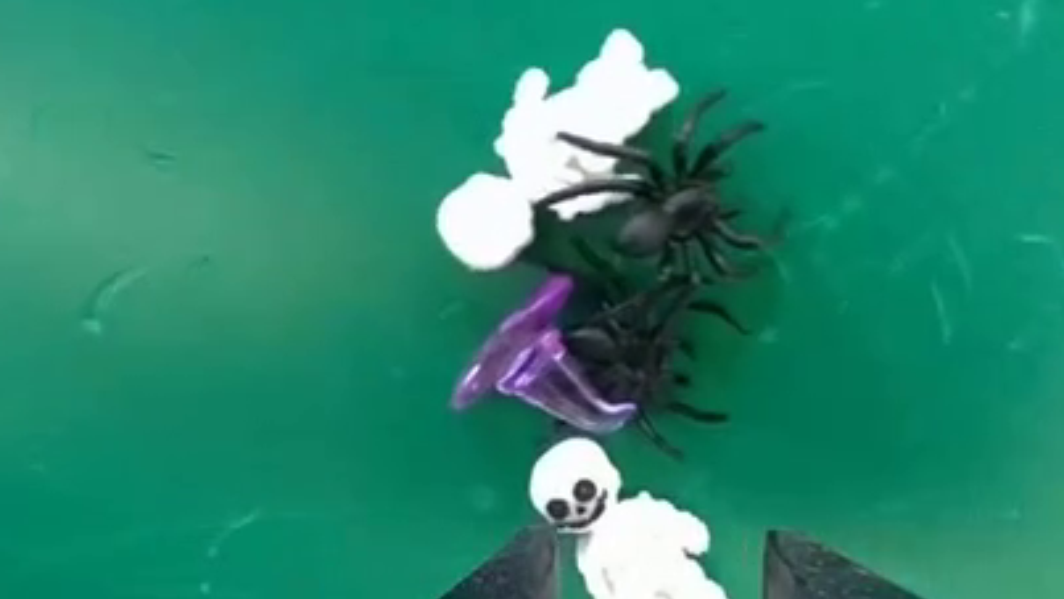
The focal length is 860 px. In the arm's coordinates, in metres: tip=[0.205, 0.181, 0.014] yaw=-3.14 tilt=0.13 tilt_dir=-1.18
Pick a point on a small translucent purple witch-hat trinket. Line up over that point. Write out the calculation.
Small translucent purple witch-hat trinket: pixel (521, 373)
Spot straight below the gripper: (661, 525)
Error right in the image ~ -0.019 m
Error up in the image ~ 0.022 m
Image right, in the arm's axes = (cos(yaw), sin(yaw)) = (cos(-3.14), sin(-3.14)) = (-1.000, -0.002)
Image up, in the arm's axes = (-sin(yaw), cos(yaw)) = (0.002, -1.000)
Move = error right * image right + error up * image up = -0.019 * (-1.000, -0.002) + 0.022 * (0.002, -1.000) = (0.019, -0.022) m
New position = tip + move = (0.205, 0.181) + (0.019, -0.022) = (0.224, 0.159) m
Length of the move = sqrt(0.019**2 + (-0.022)**2) = 0.029 m
Lined up before the move (within 0.02 m)? 0.029 >= 0.02, so no
